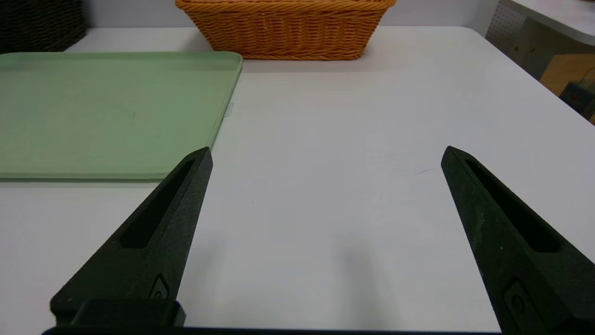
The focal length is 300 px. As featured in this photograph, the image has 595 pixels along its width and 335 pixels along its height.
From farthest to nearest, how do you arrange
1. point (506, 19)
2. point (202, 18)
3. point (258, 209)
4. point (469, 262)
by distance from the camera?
point (506, 19), point (202, 18), point (258, 209), point (469, 262)

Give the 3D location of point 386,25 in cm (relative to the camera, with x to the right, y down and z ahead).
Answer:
(16.3, -27.0, 56.5)

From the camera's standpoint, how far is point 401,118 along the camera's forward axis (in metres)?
0.327

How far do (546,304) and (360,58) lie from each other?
0.432 m

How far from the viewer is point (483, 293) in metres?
0.185

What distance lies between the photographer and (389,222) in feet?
0.739

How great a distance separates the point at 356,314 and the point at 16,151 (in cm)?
34.1

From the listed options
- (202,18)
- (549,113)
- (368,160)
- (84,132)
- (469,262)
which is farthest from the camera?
(202,18)

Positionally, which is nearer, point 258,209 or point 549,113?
point 258,209

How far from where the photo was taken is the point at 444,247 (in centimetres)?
20.9

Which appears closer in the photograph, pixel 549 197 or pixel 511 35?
pixel 549 197

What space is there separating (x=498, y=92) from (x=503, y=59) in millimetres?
118

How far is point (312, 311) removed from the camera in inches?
7.01

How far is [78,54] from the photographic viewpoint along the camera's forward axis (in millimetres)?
442

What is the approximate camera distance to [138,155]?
282 mm

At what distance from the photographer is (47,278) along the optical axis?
0.637 ft

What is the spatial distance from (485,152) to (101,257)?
312 millimetres

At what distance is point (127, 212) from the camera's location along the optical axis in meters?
0.235

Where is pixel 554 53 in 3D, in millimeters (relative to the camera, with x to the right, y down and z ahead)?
(653, -298, 767)

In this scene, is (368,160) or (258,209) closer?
(258,209)

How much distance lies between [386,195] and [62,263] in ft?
0.784

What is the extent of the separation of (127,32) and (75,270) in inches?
20.06

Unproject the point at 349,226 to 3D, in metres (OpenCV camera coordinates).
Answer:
(0.037, 0.042, 0.223)
